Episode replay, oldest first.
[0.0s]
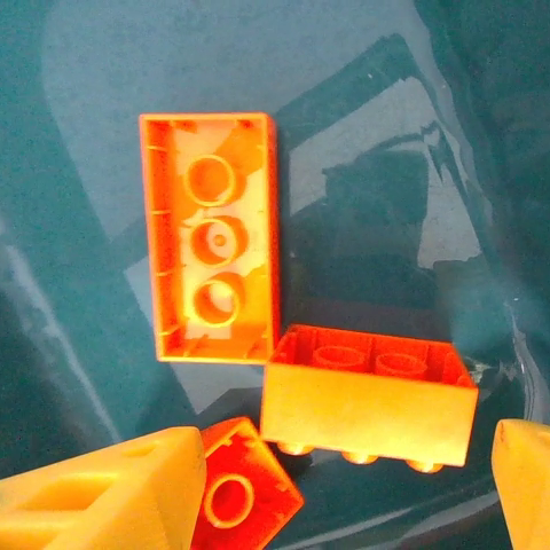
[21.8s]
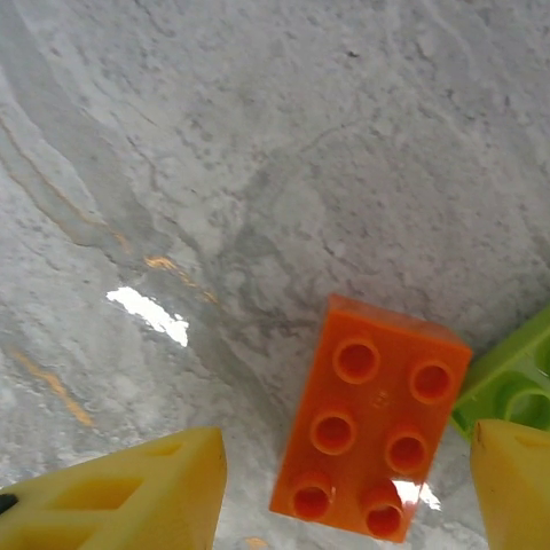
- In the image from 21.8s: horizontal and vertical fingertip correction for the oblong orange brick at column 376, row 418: 6 mm to the right, then 4 mm up
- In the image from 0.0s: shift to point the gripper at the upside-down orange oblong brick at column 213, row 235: 35 mm to the left, then 31 mm up
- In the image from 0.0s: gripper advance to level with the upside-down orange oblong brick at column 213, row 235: 43 mm
